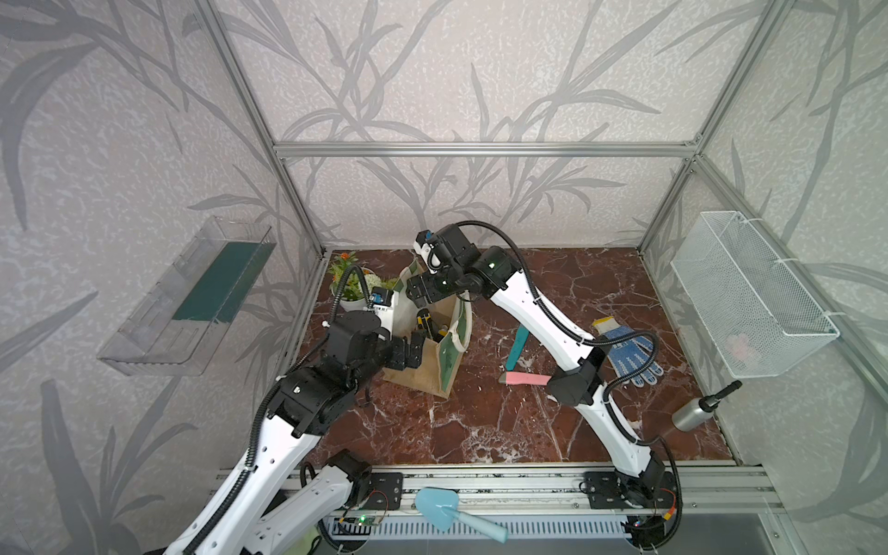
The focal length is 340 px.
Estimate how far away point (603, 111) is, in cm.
90.7
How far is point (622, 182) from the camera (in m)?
1.07
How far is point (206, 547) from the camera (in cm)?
37.5
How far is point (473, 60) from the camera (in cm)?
81.1
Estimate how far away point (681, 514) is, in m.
0.71
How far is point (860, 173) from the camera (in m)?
0.59
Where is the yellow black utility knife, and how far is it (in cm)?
(424, 317), 99.0 cm
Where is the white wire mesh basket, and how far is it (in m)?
(777, 328), 0.604 m
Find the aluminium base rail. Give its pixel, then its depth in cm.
(372, 489), 74.6 cm
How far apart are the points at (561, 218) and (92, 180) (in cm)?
112.2
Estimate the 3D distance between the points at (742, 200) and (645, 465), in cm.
66.2
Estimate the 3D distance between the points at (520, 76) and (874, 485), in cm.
104.8
